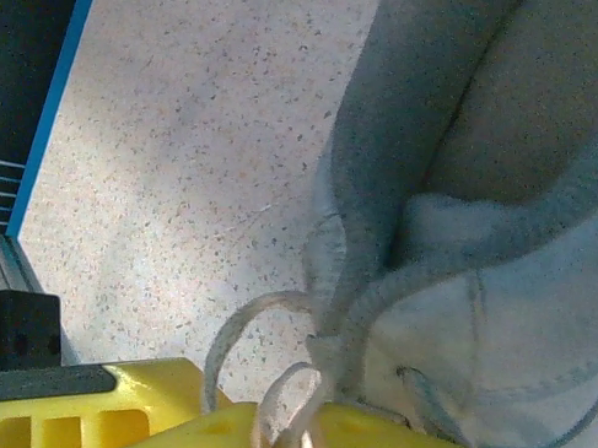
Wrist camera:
1. i need the depth for the spot at 392,11
Round it. Don't use digits.
eleven centimetres
2. i need the depth for the spot at 280,134
Round it. Don't use digits.
twenty-five centimetres
3. i need the depth for the spot at 453,379
Round it. Don't use digits.
eight centimetres
4. i need the depth for the spot at 64,95
Round it. Don't use digits.
forty-four centimetres
5. i need the depth for the spot at 10,187
Round it. Don't use digits.
fifty-two centimetres
6. i need the depth for the spot at 220,238
Round it. Don't use digits.
twenty-eight centimetres
7. Could you tell me how far apart the spot at 373,307 and the spot at 220,238 really are? Round it. Don't use digits.
twenty centimetres
8. Please report the distance between the lens and the spot at 373,307. Round it. Don't use digits.
eight centimetres
